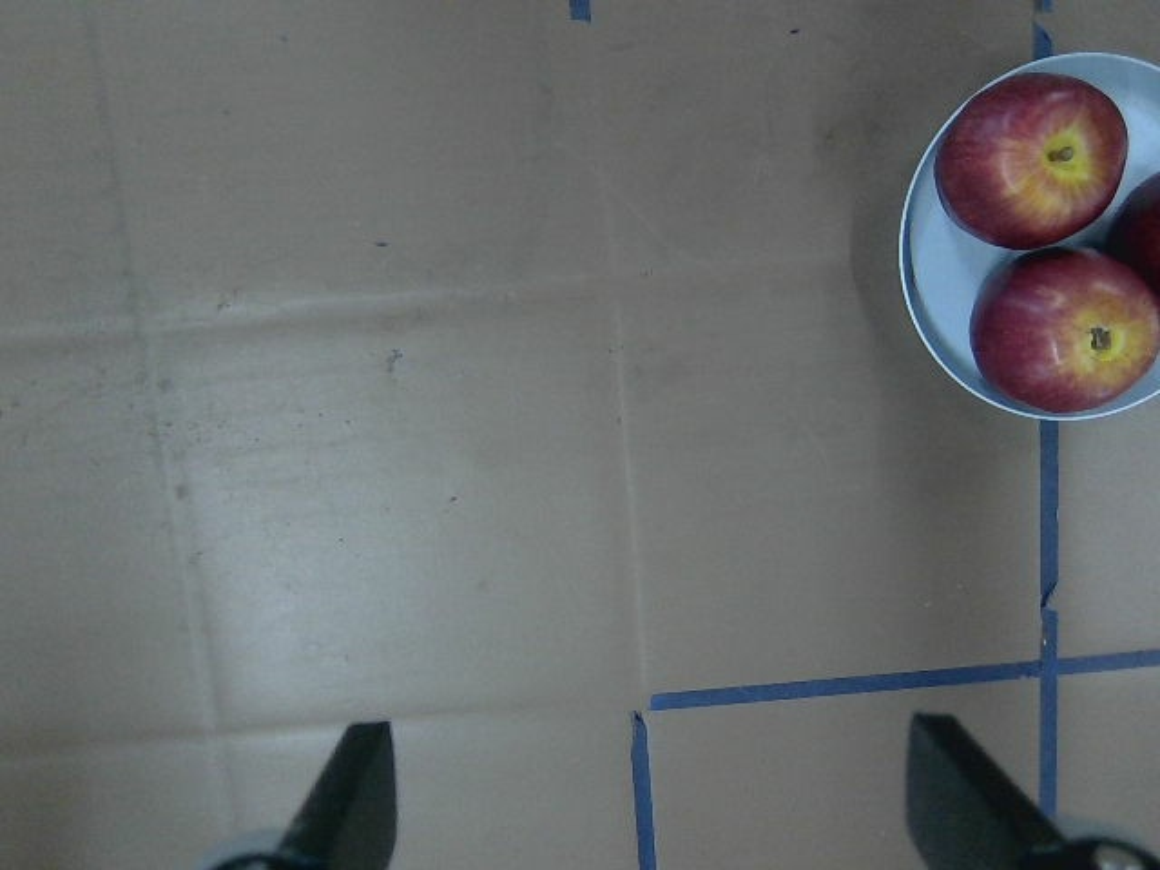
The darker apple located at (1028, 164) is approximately 3.0 inches in width.
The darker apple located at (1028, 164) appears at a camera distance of 14.5 inches.
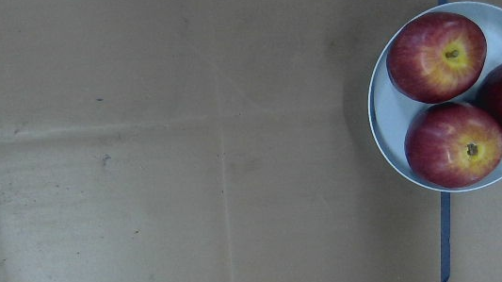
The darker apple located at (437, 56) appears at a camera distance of 14.5 inches.
